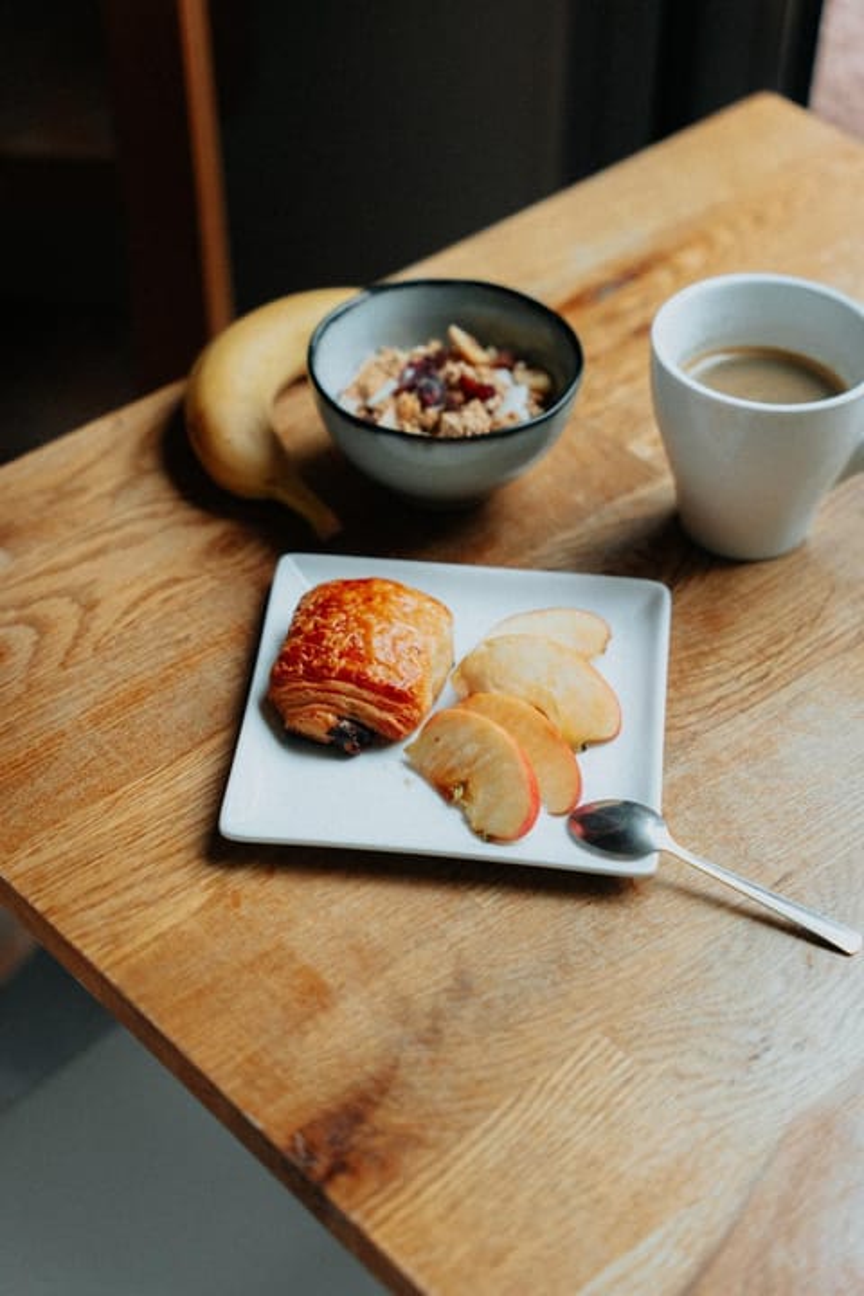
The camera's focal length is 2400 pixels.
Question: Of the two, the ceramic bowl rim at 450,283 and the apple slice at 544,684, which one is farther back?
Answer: The ceramic bowl rim

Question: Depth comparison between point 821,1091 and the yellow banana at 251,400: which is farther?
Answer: The yellow banana at 251,400

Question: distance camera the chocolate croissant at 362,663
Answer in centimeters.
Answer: 99.8 cm

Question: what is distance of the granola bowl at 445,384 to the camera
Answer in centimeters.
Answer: 112.5 cm

